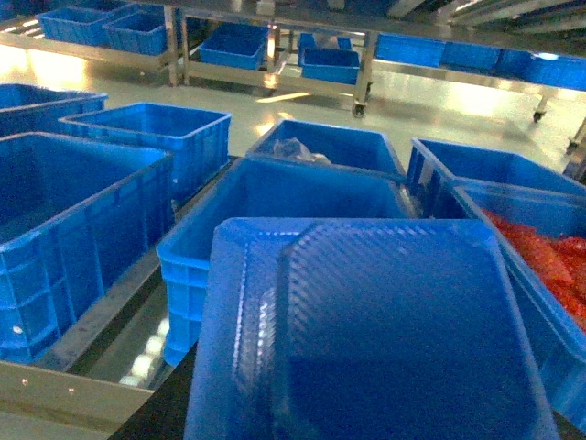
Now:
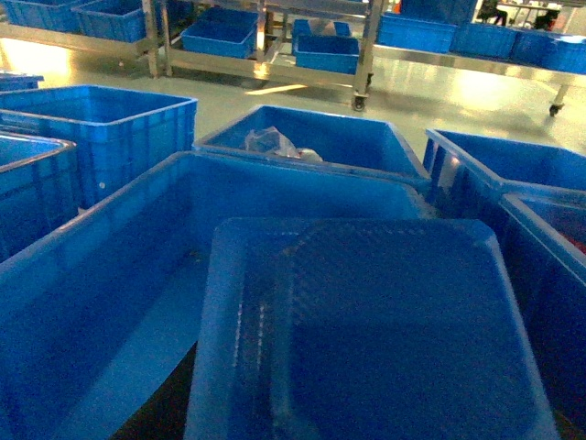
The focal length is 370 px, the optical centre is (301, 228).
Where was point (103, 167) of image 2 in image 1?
[177, 167]
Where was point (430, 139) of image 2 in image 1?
[414, 147]
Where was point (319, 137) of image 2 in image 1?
[327, 144]
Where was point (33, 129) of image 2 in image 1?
[132, 141]
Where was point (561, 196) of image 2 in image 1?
[494, 188]
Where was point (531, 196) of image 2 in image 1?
[473, 188]
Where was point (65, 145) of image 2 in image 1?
[166, 153]
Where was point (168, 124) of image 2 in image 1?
[214, 134]
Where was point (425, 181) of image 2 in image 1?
[402, 177]
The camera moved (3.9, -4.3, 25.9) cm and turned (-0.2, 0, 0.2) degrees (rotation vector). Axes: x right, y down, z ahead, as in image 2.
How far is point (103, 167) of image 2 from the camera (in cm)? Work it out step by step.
Match in image 1: (177, 167)
Lens distortion: small
Without the rotation = (177, 167) rotated by (0.2, 0, -0.2) degrees = (177, 166)
Parallax in x = 177 - 103 = 74 px
Pixels from centre = 177 - 301 = -124 px
Depth = (focal length * move right - pixels from centre * move ahead) / parallax = (370 * 3.9 - (-124) * 25.9) / 74 = (1443 - (-3211.6)) / 74 = 4654.6 / 74 = 62.9 cm
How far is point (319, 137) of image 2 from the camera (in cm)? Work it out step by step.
Match in image 1: (327, 144)
Lens distortion: small
Without the rotation = (327, 144) rotated by (0.2, 0, -0.2) degrees = (327, 143)
Parallax in x = 327 - 319 = 8 px, too small to triangulate
Estimated depth ~ 95.6 cm
